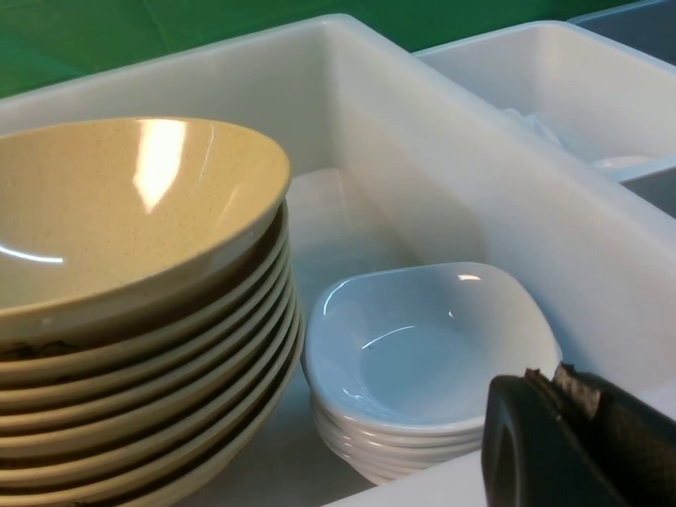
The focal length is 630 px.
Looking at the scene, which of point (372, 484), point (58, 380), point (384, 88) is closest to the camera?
point (58, 380)

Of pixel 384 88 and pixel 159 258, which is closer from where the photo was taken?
pixel 159 258

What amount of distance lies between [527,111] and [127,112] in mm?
398

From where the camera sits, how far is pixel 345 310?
0.362 m

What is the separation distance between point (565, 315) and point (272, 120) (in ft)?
1.204

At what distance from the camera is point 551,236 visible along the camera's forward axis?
352 mm

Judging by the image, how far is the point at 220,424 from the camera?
25.6 centimetres

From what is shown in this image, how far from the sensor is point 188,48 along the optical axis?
60.8 centimetres

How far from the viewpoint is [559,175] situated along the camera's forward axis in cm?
33.8

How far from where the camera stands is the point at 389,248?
53.9 centimetres

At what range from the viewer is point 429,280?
0.376m

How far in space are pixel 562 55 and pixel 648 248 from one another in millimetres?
400

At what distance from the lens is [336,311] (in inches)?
14.11

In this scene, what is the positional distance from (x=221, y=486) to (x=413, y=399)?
0.128 meters

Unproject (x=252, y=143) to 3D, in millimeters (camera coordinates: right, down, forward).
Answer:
(-47, -61, 351)

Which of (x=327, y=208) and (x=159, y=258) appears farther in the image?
(x=327, y=208)

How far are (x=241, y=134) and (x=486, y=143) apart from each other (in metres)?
0.148

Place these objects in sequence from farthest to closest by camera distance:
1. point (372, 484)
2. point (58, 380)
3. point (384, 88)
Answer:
1. point (384, 88)
2. point (372, 484)
3. point (58, 380)

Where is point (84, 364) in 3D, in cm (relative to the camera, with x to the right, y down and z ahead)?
(-8.9, 3.9, 21.9)

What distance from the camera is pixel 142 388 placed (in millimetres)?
228

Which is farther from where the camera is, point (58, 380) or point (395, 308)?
point (395, 308)

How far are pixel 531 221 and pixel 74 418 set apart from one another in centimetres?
25.9

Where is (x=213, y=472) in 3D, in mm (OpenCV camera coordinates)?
(-53, 94, 269)
